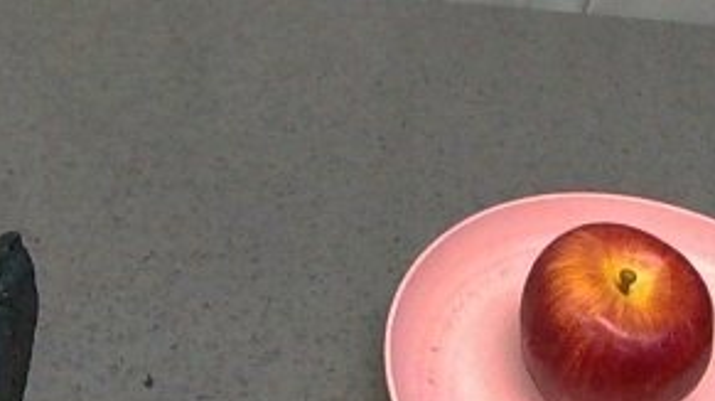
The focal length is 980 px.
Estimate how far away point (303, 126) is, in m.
0.605
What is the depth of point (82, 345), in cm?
45.2
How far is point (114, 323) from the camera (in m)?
0.464
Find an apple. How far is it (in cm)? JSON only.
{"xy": [617, 308], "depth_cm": 39.0}
